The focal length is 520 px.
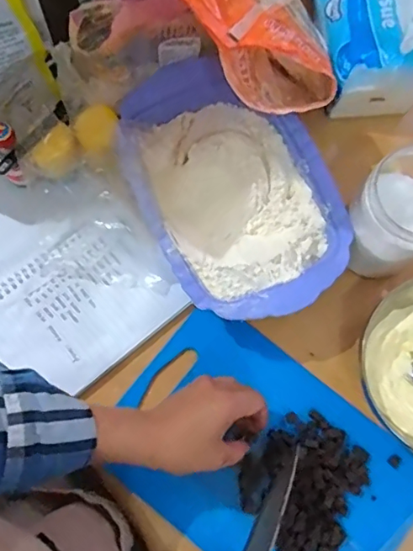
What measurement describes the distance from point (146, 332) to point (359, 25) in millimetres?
383

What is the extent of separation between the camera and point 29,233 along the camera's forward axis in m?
0.549

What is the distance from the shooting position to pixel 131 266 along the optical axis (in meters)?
0.540

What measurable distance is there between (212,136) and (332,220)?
0.489 feet

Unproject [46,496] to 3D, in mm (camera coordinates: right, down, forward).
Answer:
(-135, 189, 426)

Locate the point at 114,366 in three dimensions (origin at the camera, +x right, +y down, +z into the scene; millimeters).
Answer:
(-93, 95, 523)

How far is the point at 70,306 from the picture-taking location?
1.752ft

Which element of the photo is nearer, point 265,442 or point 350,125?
point 265,442

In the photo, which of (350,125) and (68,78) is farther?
(350,125)

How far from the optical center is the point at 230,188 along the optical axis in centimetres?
53.5

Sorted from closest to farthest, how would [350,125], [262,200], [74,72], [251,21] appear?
1. [251,21]
2. [74,72]
3. [262,200]
4. [350,125]

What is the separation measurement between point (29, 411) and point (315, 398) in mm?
290

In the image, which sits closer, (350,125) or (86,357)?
(86,357)

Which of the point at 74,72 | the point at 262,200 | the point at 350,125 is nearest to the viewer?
the point at 74,72

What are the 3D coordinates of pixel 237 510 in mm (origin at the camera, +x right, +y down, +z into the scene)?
(29, 225, 483)

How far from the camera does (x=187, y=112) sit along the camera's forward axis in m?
0.568

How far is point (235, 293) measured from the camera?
0.508m

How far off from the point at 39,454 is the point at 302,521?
262 millimetres

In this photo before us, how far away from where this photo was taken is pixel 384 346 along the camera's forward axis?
51.3 centimetres

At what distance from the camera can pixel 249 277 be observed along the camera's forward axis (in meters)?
0.506

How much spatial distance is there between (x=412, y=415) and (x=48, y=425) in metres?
0.338

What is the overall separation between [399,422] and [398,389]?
1.35 inches

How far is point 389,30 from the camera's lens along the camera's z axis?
0.547 meters
